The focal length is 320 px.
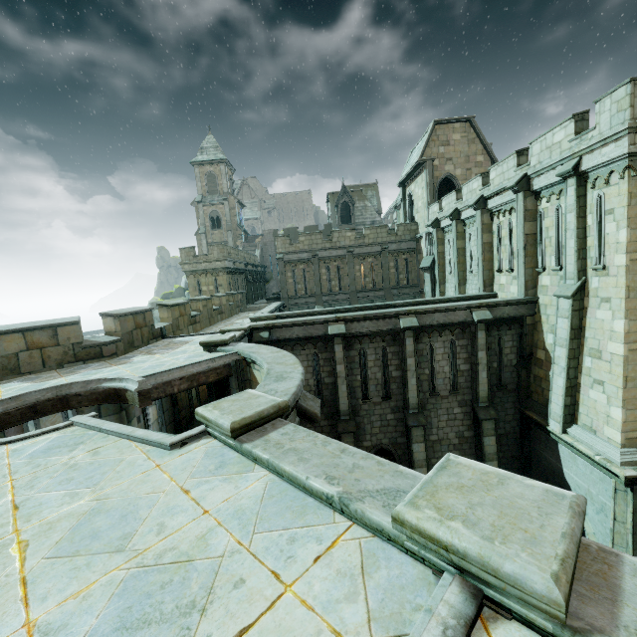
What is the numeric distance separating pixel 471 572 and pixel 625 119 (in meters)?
13.4

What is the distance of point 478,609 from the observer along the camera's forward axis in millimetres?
1854

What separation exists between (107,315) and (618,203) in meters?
17.3

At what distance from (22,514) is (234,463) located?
2.05 m

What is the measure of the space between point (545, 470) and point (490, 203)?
1321 cm

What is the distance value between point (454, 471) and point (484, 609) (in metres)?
0.84

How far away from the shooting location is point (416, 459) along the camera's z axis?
14.6 meters

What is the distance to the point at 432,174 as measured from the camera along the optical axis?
25.7 m

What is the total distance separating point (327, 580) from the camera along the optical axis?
215cm

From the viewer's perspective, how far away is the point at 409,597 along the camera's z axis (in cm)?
199

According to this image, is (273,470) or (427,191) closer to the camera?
(273,470)

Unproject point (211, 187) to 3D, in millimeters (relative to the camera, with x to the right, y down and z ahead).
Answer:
(-16933, -20714, 50406)

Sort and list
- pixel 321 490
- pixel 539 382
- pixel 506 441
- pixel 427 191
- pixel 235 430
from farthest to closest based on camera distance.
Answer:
1. pixel 427 191
2. pixel 506 441
3. pixel 539 382
4. pixel 235 430
5. pixel 321 490

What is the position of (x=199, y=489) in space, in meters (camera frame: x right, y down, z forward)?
(-1.22, 1.75, 3.27)

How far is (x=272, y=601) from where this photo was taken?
205 centimetres

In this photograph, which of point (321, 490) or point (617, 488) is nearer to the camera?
point (321, 490)

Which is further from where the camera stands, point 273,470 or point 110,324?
point 110,324

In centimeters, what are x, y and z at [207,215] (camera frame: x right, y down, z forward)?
(-1749, -1623, 5019)

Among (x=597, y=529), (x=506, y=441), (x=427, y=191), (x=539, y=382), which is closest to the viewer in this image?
(x=597, y=529)

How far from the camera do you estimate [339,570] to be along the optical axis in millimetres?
2215

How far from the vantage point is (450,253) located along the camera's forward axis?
23141mm

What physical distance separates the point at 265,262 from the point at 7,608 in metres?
50.0

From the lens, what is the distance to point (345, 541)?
2.45m
